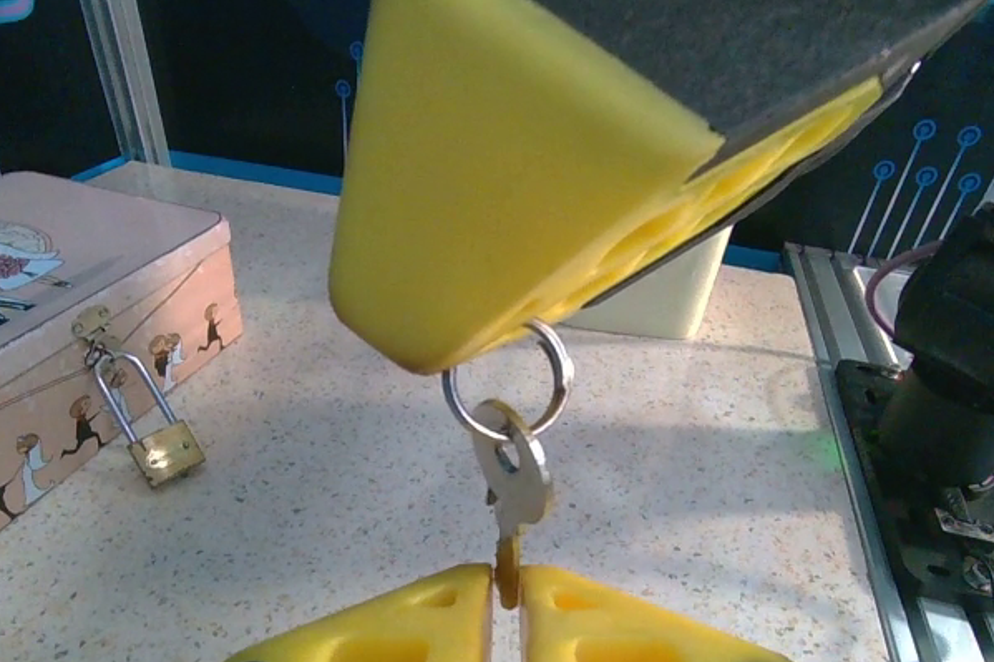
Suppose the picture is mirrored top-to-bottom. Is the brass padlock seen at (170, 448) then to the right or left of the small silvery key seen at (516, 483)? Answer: left
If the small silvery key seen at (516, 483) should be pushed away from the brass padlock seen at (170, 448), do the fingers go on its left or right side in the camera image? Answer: left
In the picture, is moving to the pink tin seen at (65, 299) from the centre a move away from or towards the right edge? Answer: away from
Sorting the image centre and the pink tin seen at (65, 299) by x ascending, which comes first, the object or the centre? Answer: the object
